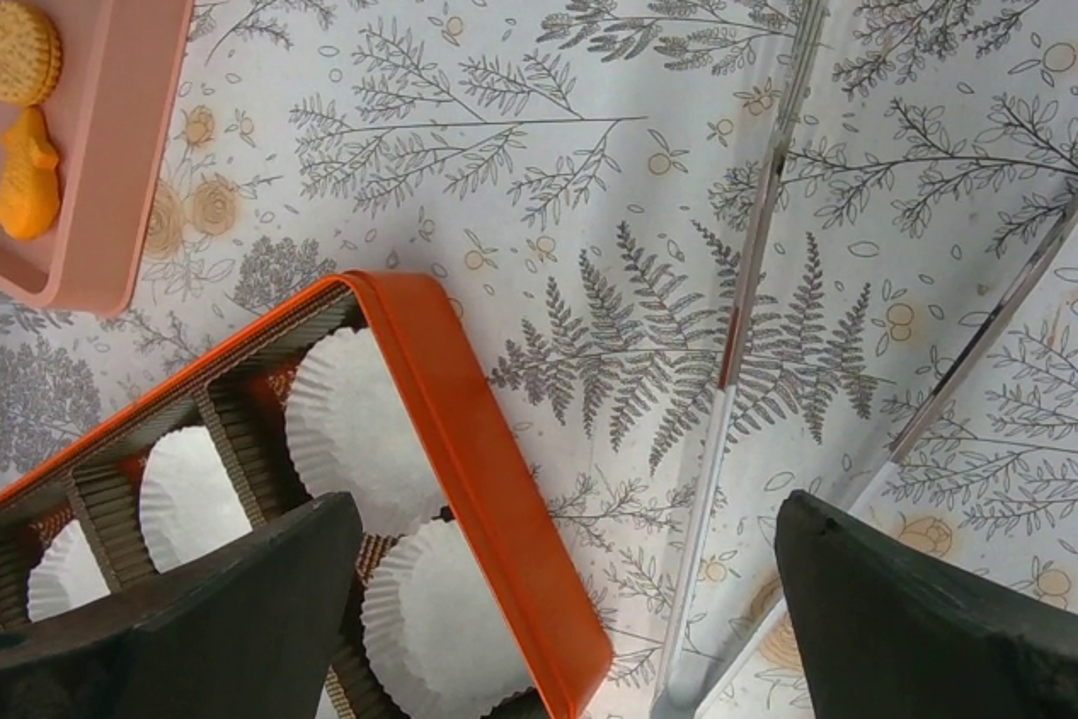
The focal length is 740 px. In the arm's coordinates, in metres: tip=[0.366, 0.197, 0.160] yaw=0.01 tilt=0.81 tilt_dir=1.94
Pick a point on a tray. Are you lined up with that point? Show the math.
Tray: pixel (70, 268)
Going straight down, the gripper lands at: (704, 408)
Offset right in the picture ≈ -0.285 m
Offset up in the picture ≈ 0.062 m
Picture right, in the arm's axes = (cos(yaw), sin(yaw)) = (cos(0.01), sin(0.01)) = (1.000, 0.010)
Picture up, in the arm's axes = (-sin(yaw), cos(yaw)) = (-0.010, 1.000)
Move = offset right * picture right + offset up * picture up = -0.285 * (1.000, 0.010) + 0.062 * (-0.010, 1.000) = (-0.286, 0.059) m
New position = tip + move = (0.366, 0.197) + (-0.286, 0.059) = (0.080, 0.256) m
Length of the move = sqrt((-0.286)^2 + 0.059^2) = 0.292 m
Lined up (within 0.02 m)? 0.292 >= 0.02, so no
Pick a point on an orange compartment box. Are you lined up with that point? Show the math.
Orange compartment box: pixel (227, 394)
Going straight down, the gripper lands at: (704, 408)
Offset right in the picture ≈ -0.207 m
Offset up in the picture ≈ 0.004 m
Picture right, in the arm's axes = (cos(yaw), sin(yaw)) = (cos(0.01), sin(0.01)) = (1.000, 0.010)
Picture up, in the arm's axes = (-sin(yaw), cos(yaw)) = (-0.010, 1.000)
Move = offset right * picture right + offset up * picture up = -0.207 * (1.000, 0.010) + 0.004 * (-0.010, 1.000) = (-0.207, 0.002) m
New position = tip + move = (0.366, 0.197) + (-0.207, 0.002) = (0.159, 0.199) m
Length of the move = sqrt((-0.207)^2 + 0.002^2) = 0.207 m
Lined up (within 0.02 m)? 0.207 >= 0.02, so no
